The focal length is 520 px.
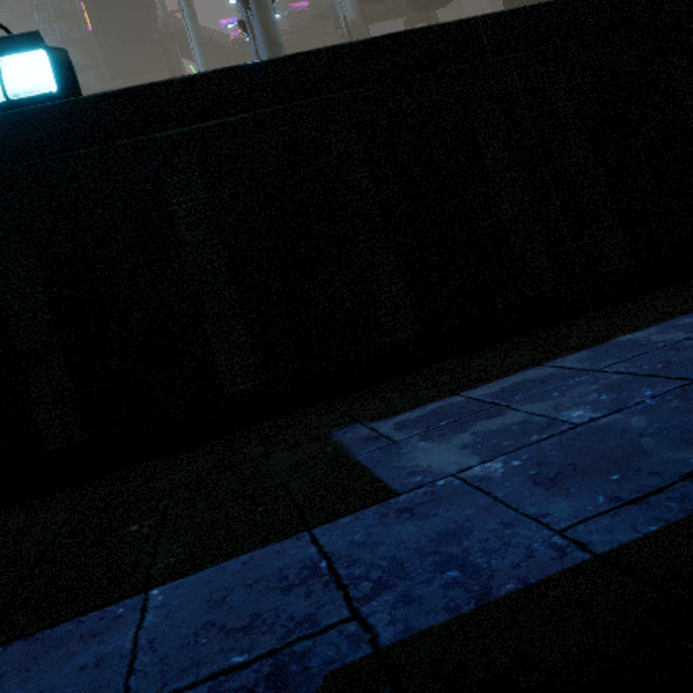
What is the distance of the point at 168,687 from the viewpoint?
93 centimetres

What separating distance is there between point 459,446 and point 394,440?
0.97 ft

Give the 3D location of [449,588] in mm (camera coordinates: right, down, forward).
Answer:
(172, 421, 1021)

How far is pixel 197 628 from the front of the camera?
1.08 metres

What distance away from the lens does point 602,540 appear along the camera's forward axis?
1.05 metres

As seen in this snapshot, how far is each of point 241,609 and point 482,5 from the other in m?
77.5

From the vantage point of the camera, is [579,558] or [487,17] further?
[487,17]

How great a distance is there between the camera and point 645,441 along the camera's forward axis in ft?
4.63

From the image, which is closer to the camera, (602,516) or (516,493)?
(602,516)

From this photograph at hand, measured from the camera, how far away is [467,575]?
1047 mm

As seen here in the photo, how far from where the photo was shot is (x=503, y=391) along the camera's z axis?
7.21 feet

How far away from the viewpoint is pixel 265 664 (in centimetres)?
93

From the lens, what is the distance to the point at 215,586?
1.23 m

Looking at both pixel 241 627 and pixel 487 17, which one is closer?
pixel 241 627

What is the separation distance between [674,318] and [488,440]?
151cm

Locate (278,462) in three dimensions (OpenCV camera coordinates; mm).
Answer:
(-276, 433, 2049)

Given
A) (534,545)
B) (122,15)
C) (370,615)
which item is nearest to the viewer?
(370,615)

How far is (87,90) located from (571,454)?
62.0m

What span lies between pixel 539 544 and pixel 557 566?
0.08 meters

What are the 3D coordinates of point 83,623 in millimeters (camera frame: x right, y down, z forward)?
(-612, 628, 1214)

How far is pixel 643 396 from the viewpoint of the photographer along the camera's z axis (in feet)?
5.67

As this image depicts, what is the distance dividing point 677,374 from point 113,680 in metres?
1.78

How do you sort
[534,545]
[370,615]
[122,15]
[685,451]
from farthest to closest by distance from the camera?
[122,15], [685,451], [534,545], [370,615]
